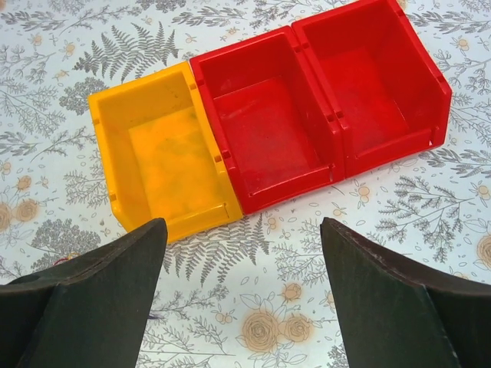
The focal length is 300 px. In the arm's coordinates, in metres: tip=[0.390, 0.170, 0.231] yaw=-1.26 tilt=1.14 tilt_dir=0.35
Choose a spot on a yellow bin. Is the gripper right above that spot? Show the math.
Yellow bin: at (162, 150)
Going straight down, the gripper lands at: (261, 251)
Gap right in the image ≈ -0.128 m
Gap up in the image ≈ 0.127 m
Image right, in the arm's axes = (cos(yaw), sin(yaw)) = (cos(-1.26), sin(-1.26)) = (0.306, -0.952)
Image up, in the arm's axes = (-sin(yaw), cos(yaw)) = (0.952, 0.306)
Move = gap right × image right + gap up × image up = -0.128 × (0.306, -0.952) + 0.127 × (0.952, 0.306) = (0.082, 0.161) m
Target = tip + move = (0.390, 0.170) + (0.082, 0.161) = (0.472, 0.331) m
Distance to move = √(0.082² + 0.161²) = 0.181 m
Lined up (within 0.02 m)? 0.181 ≥ 0.02, so no
